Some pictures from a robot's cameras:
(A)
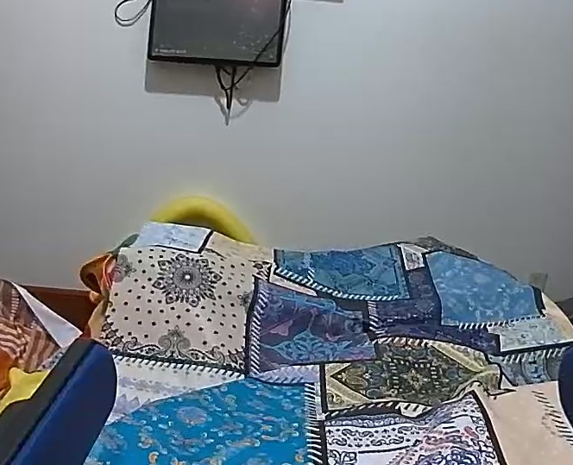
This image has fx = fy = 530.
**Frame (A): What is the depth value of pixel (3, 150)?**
1.56 meters

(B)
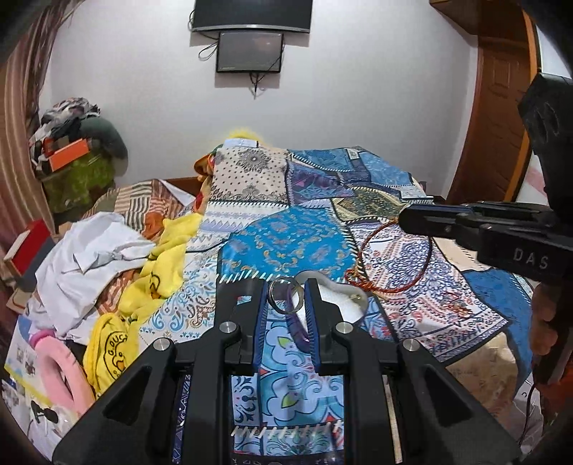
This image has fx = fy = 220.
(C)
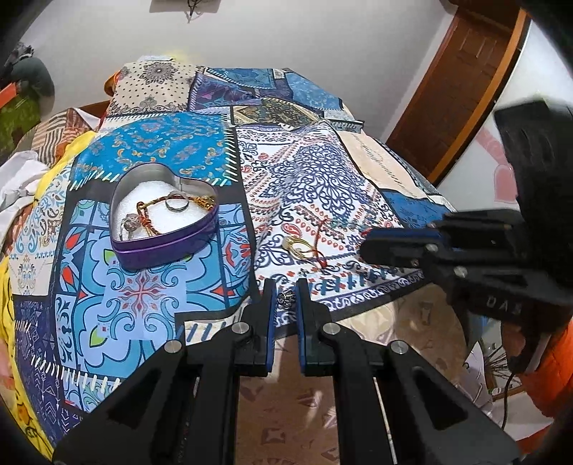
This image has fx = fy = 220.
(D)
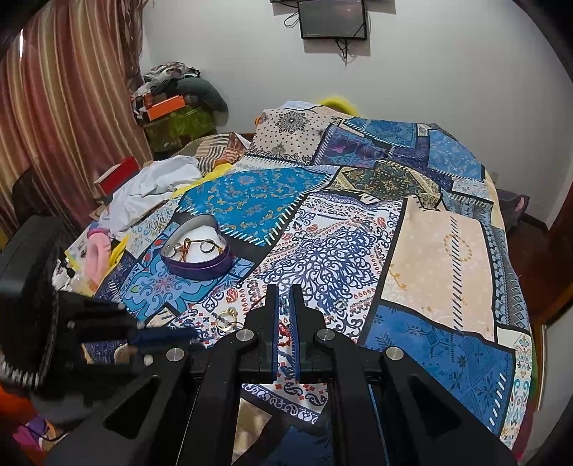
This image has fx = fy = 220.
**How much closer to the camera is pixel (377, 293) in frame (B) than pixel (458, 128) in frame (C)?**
0.95 meters

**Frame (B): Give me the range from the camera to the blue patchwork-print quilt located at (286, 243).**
0.37 meters

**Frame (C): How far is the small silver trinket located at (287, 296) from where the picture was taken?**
0.13 meters

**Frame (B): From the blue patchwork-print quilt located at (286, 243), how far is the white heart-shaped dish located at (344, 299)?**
0.14 meters

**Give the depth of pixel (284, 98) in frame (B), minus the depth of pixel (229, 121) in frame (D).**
-0.38 meters

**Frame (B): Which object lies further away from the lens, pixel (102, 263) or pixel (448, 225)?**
Pixel (102, 263)

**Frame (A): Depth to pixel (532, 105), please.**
1.68 meters

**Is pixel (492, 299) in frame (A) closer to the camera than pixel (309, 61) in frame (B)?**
Yes

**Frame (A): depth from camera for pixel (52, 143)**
1.58 meters

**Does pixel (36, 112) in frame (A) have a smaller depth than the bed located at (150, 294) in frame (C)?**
No

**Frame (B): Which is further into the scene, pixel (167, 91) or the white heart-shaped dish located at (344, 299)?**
Pixel (167, 91)

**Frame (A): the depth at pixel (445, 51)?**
1.60 meters

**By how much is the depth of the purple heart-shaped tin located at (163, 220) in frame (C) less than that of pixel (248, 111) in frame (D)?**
1.38 meters

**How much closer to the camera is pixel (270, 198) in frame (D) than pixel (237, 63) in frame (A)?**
1.12 meters

